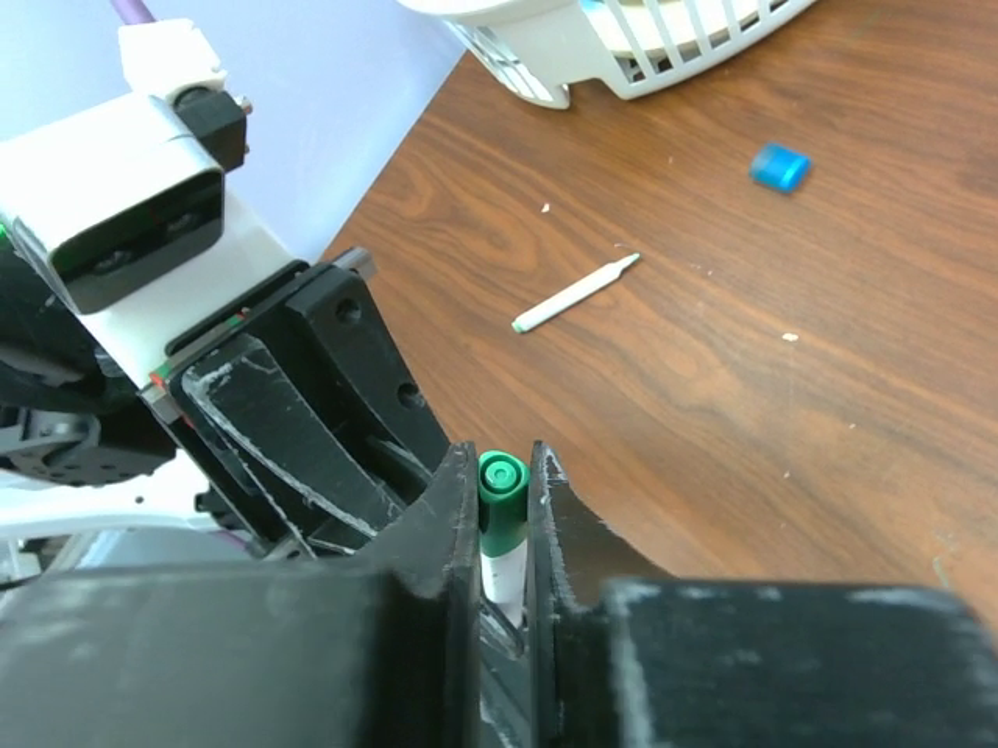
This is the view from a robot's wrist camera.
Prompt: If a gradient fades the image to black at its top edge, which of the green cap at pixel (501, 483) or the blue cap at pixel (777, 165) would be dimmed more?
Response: The blue cap

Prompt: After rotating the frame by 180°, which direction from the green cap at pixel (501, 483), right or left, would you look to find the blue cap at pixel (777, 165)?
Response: Left

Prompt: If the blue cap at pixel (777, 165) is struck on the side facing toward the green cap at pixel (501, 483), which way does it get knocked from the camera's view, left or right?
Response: Right

